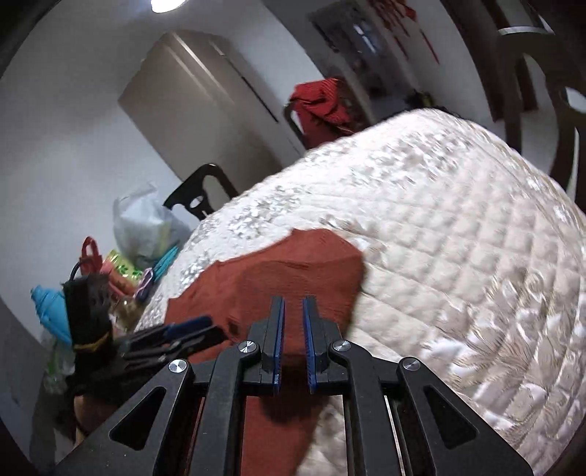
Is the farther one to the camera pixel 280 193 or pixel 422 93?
pixel 422 93

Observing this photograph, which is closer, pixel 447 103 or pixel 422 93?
pixel 447 103

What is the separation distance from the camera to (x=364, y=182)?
0.335m

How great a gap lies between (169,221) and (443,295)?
39.20 inches

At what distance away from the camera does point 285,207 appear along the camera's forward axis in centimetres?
44.4

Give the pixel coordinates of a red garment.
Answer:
(322, 106)

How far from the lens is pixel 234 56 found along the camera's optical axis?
1216 millimetres

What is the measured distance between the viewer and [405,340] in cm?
14.1

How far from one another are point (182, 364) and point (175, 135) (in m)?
1.402

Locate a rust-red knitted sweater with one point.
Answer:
[293, 271]

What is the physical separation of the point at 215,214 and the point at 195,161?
2.140ft

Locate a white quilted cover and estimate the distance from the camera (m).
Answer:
(458,256), 0.156 m

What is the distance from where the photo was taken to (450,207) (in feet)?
0.641

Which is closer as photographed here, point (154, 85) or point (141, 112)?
point (154, 85)

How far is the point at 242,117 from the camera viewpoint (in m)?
1.002

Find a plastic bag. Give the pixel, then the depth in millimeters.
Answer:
(143,227), 813 millimeters

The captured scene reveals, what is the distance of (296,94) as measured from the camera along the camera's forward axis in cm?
100.1

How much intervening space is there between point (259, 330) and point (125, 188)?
1.277m

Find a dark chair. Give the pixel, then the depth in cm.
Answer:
(201, 194), 94.2 cm

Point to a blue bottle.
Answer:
(51, 311)

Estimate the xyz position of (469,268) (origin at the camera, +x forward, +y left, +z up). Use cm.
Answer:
(14.2, -14.6, -1.9)

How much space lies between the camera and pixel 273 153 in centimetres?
113.4

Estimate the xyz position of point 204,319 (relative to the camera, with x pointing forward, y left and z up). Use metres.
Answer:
(0.223, 0.094, -0.081)
